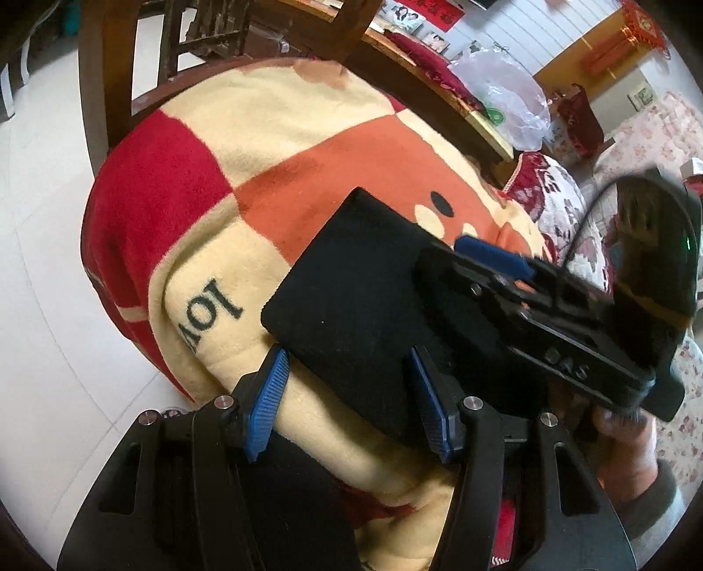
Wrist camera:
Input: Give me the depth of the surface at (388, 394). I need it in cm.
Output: 12.2cm
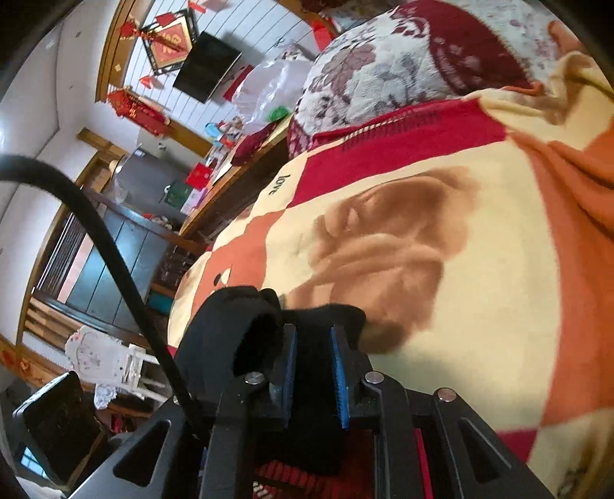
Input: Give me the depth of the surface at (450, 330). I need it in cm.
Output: 13.0cm
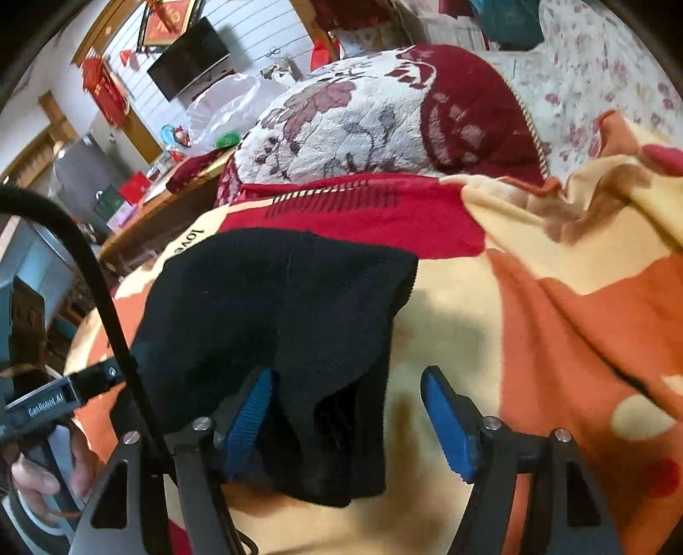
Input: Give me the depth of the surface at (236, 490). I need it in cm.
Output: 12.8cm
